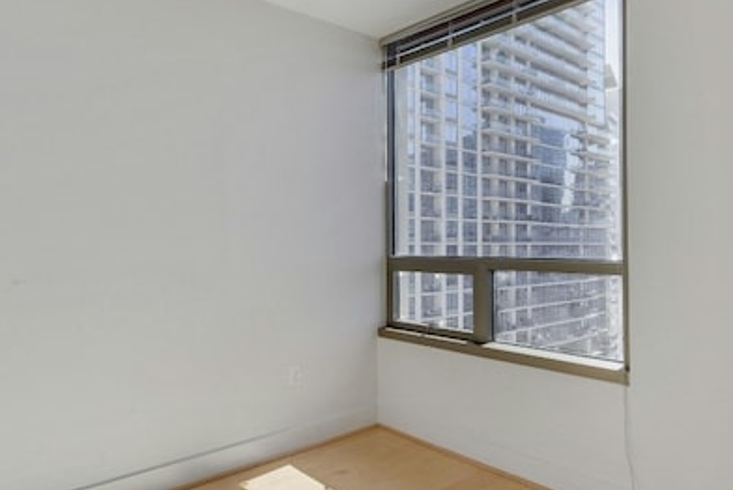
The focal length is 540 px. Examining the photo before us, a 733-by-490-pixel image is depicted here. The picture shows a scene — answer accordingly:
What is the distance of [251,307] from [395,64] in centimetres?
174

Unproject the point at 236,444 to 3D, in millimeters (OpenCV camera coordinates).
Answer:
(-671, 1015, 2669)

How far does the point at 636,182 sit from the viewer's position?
2.32 meters

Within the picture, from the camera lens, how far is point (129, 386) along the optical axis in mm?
2293

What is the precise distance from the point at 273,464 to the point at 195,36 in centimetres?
219

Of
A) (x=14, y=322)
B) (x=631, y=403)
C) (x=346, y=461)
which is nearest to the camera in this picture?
(x=14, y=322)

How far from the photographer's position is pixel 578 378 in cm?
249

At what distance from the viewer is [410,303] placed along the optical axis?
3.35m

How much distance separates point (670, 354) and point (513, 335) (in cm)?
75

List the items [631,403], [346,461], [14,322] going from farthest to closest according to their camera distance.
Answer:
[346,461]
[631,403]
[14,322]

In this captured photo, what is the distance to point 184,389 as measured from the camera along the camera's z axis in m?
2.48

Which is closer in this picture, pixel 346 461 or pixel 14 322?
pixel 14 322

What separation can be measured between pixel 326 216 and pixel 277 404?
1.08m

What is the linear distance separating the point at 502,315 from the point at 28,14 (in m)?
2.56

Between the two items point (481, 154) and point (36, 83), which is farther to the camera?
point (481, 154)

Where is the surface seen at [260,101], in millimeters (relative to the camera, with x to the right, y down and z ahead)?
(-563, -748, 2771)

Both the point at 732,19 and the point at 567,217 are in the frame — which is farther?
the point at 567,217

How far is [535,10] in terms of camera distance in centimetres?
267

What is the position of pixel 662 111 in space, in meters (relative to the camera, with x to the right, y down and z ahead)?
(1.15, -0.52, 2.25)

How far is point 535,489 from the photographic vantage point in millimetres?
2592

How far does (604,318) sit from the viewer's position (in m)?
2.51

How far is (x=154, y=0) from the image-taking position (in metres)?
2.37

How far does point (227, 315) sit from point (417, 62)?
1.86 meters
